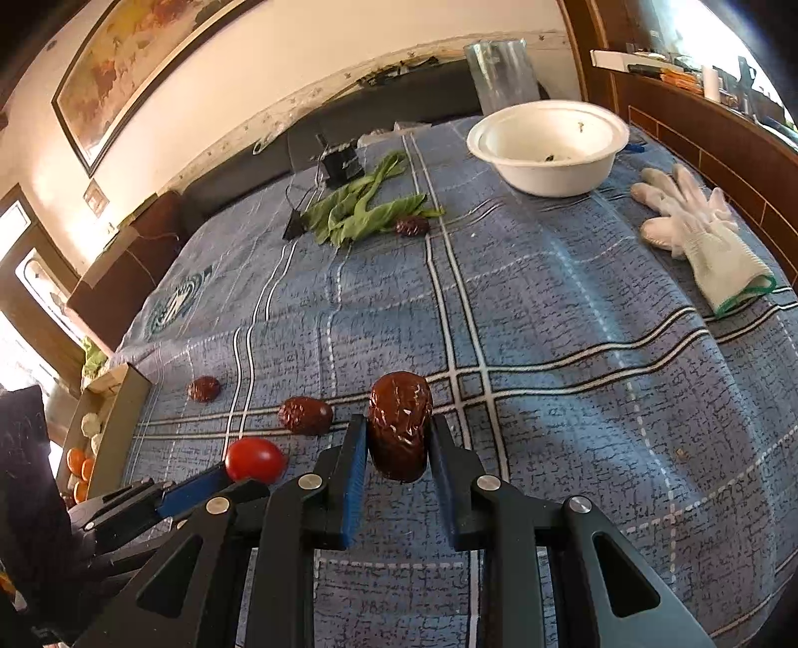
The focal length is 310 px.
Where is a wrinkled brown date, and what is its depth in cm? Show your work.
Location: (400, 408)
Endpoints: (368, 423), (426, 429)
Size in pixels = sqrt((426 - 368)^2 + (429 - 423)^2) = 58 px
True size ≈ 2.2 cm
Depth = focal length * true size / size in pixels = 310 * 2.2 / 58 = 11.8 cm
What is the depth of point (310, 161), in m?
1.06
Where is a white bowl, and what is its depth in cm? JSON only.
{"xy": [583, 136], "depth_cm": 20.1}
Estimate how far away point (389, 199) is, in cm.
30.2
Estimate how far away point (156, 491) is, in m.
0.12
